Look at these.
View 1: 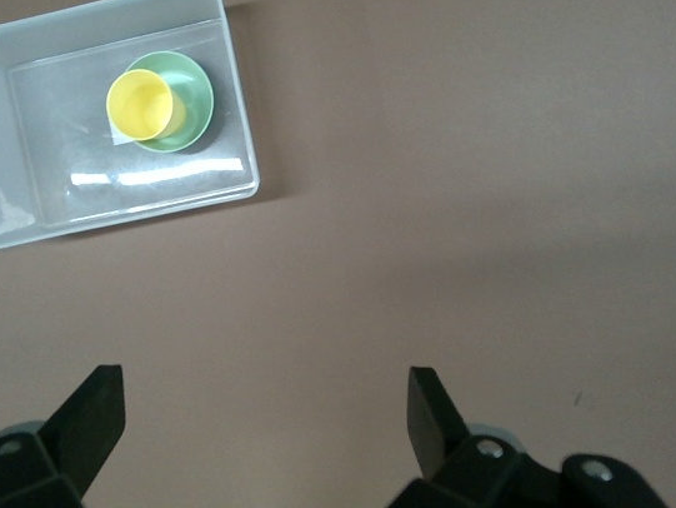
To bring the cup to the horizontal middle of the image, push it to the right.
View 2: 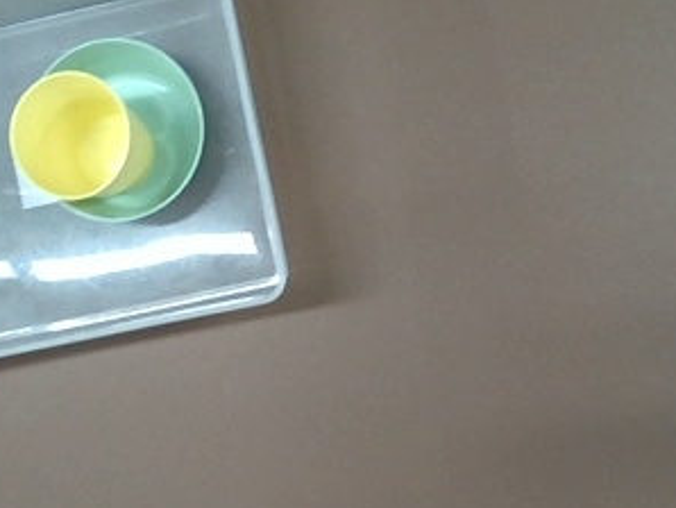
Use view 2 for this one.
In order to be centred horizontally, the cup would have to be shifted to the right.
